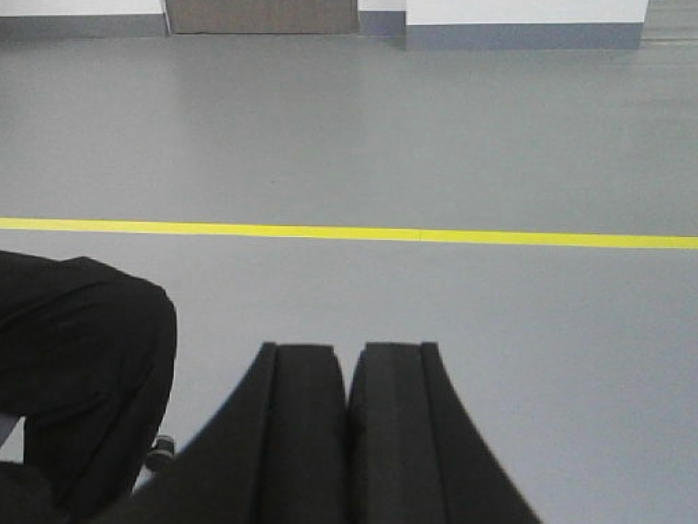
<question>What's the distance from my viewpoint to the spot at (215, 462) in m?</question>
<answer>The camera is 0.10 m from the spot at (215, 462).</answer>
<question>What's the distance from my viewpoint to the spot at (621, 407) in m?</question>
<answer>The camera is 1.28 m from the spot at (621, 407).</answer>
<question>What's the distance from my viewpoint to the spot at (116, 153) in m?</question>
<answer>The camera is 2.29 m from the spot at (116, 153).</answer>
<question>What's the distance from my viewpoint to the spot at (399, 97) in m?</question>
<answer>The camera is 2.54 m from the spot at (399, 97).</answer>
